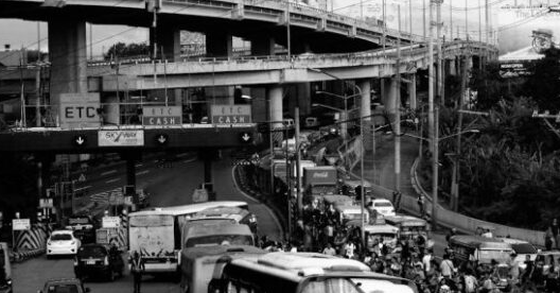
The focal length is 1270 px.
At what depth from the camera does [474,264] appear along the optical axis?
3962 cm

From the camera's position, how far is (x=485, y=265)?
130 feet

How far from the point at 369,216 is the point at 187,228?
1802 centimetres

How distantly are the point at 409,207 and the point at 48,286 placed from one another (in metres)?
46.6

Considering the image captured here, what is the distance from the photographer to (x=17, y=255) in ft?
208

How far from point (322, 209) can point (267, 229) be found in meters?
3.64

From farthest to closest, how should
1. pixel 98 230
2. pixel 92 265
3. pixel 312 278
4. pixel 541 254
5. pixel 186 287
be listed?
pixel 98 230
pixel 92 265
pixel 541 254
pixel 186 287
pixel 312 278

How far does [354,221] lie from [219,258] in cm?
3081

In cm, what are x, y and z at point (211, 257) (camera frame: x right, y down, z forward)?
(-154, 250, 2867)

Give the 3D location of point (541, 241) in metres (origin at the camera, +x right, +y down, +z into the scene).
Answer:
(12.35, 4.48, 59.73)

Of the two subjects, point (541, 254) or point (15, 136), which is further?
point (15, 136)

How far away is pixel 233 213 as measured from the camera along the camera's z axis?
55.3m

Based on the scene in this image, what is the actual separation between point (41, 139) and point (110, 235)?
15148 millimetres

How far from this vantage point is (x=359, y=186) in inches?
3118

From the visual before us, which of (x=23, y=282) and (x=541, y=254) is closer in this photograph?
(x=541, y=254)

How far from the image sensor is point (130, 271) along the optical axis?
51.1 meters

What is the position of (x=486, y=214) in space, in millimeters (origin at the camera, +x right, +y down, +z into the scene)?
(12932, 4288, 79385)

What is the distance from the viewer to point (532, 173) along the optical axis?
74.6m

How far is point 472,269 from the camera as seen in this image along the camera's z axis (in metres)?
37.0

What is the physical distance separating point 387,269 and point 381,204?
122 ft

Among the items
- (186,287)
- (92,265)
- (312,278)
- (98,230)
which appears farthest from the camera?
(98,230)

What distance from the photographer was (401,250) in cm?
4663

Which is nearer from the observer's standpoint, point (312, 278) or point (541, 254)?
point (312, 278)
